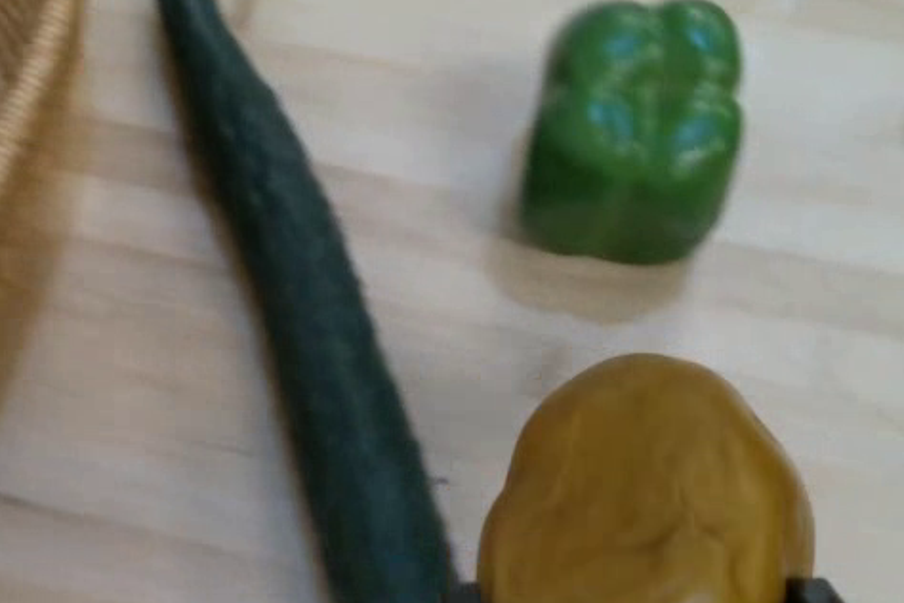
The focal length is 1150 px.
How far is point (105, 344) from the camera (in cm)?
38.6
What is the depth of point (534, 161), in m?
0.34
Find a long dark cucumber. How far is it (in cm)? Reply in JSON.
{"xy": [315, 357], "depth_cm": 34.2}
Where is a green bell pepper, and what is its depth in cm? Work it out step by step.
Position in the image: (636, 126)
Edges: (536, 110), (741, 145)
Size in the image = √((741 - 536)² + (145 - 110)²) = 208 px
Physical size ≈ 5.8 cm
Distance from the camera = focal length × physical size / size in the image = 1150 × 5.8 / 208 = 32.1 cm
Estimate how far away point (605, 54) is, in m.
0.32
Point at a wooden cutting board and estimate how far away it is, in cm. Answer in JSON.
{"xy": [878, 386], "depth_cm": 36.9}
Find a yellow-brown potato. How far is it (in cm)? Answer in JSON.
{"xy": [647, 577], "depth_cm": 16.2}
